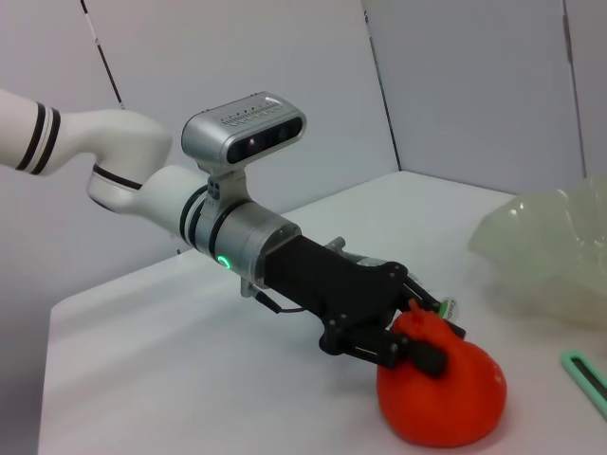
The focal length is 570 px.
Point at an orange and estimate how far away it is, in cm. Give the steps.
Pixel: (445, 397)
Endpoints: (397, 435), (469, 342)
Size in pixels = √((469 − 397)² + (435 − 342)²) = 118 px
Physical size ≈ 7.8 cm
Distance from the camera = focal length × physical size / size in pixels = 570 × 7.8 / 118 = 37.7 cm
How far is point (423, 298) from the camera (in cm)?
41.7
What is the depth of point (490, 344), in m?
0.458
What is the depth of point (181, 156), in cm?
88.5
